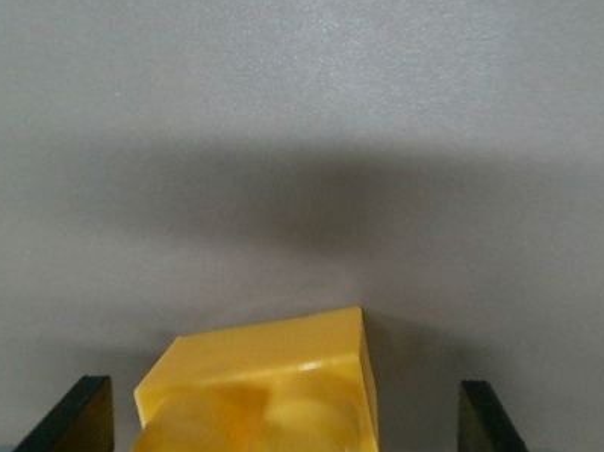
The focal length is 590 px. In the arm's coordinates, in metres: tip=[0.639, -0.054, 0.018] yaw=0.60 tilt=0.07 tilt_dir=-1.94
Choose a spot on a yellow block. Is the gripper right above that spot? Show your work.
Yellow block: at (268, 401)
Spot straight below the gripper: (288, 391)
Offset right in the picture ≈ -0.003 m
Offset up in the picture ≈ 0.002 m
Picture right, in the arm's axes = (cos(yaw), sin(yaw)) = (cos(0.60), sin(0.60)) = (0.825, 0.565)
Picture up, in the arm's axes = (-sin(yaw), cos(yaw)) = (-0.565, 0.825)
Move = offset right * picture right + offset up * picture up = -0.003 * (0.825, 0.565) + 0.002 * (-0.565, 0.825) = (-0.004, 0.000) m
New position = tip + move = (0.639, -0.054) + (-0.004, 0.000) = (0.635, -0.054) m
Distance to move = sqrt((-0.004)^2 + 0.000^2) = 0.004 m
Lined up (within 0.02 m)? 0.004 < 0.02, so yes
